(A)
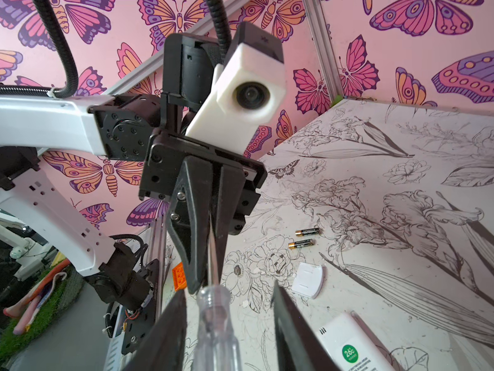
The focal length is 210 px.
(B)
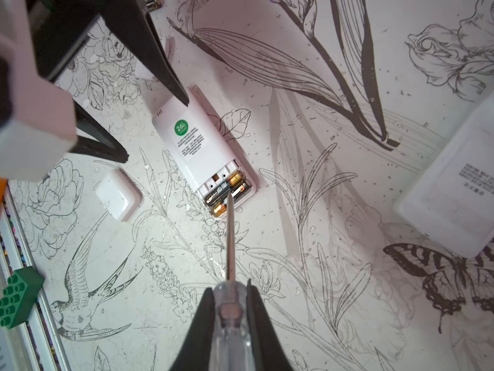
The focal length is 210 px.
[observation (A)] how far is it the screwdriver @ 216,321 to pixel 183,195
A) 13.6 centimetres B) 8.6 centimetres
B) 8.6 centimetres
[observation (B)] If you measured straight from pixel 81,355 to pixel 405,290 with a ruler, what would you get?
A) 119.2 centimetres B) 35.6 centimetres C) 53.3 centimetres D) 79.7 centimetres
B) 35.6 centimetres
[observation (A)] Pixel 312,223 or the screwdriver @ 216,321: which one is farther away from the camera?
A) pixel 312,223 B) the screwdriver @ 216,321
A) pixel 312,223
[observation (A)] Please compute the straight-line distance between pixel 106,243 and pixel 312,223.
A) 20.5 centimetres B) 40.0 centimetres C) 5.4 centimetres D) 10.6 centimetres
B) 40.0 centimetres
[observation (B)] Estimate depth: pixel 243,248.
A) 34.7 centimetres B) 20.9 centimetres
B) 20.9 centimetres
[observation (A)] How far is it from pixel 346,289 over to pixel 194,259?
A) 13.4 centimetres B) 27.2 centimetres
B) 27.2 centimetres
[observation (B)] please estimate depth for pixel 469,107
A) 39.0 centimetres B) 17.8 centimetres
B) 17.8 centimetres
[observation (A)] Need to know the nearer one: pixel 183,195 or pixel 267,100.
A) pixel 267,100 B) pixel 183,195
A) pixel 267,100
